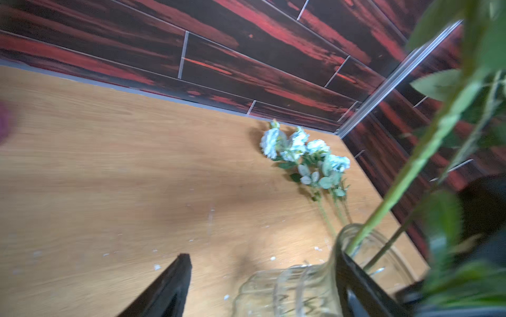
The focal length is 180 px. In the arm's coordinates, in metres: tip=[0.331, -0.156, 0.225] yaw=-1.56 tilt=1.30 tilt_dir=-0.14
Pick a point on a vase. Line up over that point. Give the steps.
Vase: pixel (288, 298)
Where the gripper would land: (182, 315)
Gap right in the picture ≈ 0.073 m
Gap up in the picture ≈ 0.002 m
Picture right, in the arm's axes = (cos(yaw), sin(yaw)) = (cos(-1.56), sin(-1.56)) = (0.011, -1.000)
Picture up, in the arm's axes = (-sin(yaw), cos(yaw)) = (1.000, 0.011)
Move = gap right * picture right + gap up * picture up = 0.073 * (0.011, -1.000) + 0.002 * (1.000, 0.011) = (0.003, -0.073) m
New position = tip + move = (0.331, -0.156) + (0.003, -0.073) = (0.334, -0.229) m
Length of the move = sqrt(0.003^2 + (-0.073)^2) = 0.073 m
Already lined up (within 0.02 m)? 0.073 >= 0.02, so no
